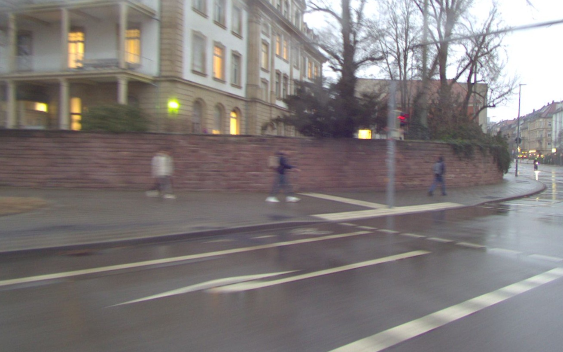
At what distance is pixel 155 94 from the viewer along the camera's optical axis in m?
29.4

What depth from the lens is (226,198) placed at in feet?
48.4

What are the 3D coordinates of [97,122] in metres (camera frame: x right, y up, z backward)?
(-6.99, 1.98, -16.96)

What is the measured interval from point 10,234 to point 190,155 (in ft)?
29.6

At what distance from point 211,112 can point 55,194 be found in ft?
64.0

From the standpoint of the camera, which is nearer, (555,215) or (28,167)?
(555,215)

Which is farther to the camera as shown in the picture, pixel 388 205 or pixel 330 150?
pixel 330 150

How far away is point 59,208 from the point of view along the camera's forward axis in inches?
458

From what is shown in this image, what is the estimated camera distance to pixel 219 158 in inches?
682

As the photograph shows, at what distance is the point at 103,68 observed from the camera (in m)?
27.0

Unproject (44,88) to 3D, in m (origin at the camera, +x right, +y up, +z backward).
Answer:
(-17.34, 6.20, -32.74)

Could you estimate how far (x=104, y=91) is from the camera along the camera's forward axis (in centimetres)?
3082

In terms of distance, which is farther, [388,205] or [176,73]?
[176,73]

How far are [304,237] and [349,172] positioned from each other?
3.41 metres

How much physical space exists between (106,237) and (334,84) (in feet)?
38.5

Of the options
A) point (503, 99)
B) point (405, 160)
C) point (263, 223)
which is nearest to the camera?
point (263, 223)

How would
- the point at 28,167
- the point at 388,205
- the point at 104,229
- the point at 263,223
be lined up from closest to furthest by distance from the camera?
1. the point at 104,229
2. the point at 263,223
3. the point at 388,205
4. the point at 28,167

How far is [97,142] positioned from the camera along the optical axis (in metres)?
16.9

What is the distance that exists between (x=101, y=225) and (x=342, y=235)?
11284 millimetres

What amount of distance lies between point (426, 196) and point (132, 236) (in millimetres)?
12376

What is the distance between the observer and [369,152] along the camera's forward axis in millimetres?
19118

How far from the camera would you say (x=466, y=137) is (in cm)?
2237

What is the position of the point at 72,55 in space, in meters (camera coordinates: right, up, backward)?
(-13.29, 7.41, -28.25)
